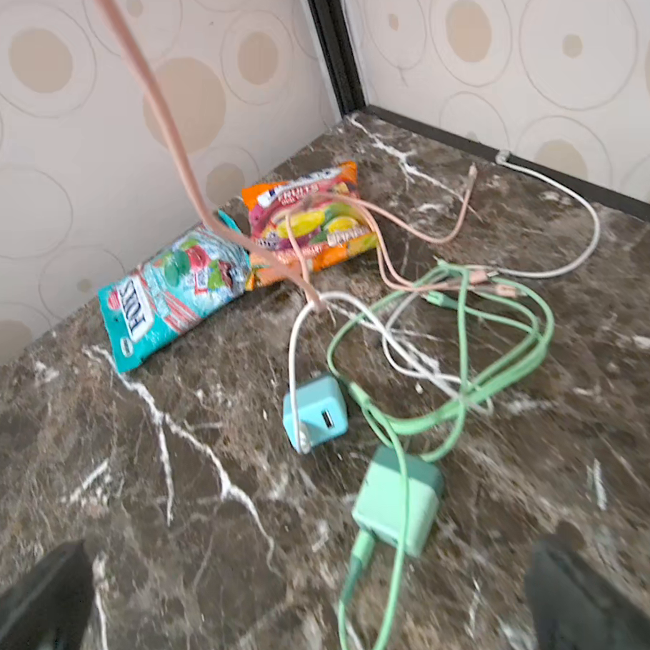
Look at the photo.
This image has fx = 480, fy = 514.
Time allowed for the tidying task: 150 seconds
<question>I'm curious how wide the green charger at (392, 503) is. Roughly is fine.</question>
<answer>4 cm</answer>
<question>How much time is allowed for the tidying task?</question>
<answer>The tidying task is allowed 150 seconds.</answer>
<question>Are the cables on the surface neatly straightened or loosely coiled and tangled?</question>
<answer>Loosely coiled and tangled</answer>
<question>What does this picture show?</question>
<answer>It shows two charger blocks, several tangled cables in green, white and pink, and two colourful candy packets on a dark marbled surface beside a patterned wall.</answer>
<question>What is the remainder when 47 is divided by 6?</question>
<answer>The remainder is 5.</answer>
